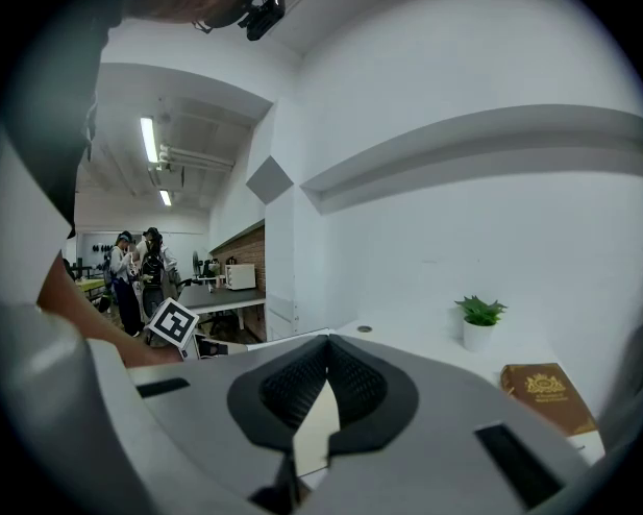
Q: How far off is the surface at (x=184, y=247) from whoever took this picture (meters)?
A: Roughly 4.041 meters.
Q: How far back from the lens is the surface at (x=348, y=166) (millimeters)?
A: Depth: 652 millimeters.
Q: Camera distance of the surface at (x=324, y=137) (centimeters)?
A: Estimated at 68.6 centimeters.
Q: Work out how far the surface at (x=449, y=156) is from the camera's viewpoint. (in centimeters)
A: About 42.8 centimeters.
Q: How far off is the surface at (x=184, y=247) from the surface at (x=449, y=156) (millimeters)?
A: About 5976 millimeters apart.
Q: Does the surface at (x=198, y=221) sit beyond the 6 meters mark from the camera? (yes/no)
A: No
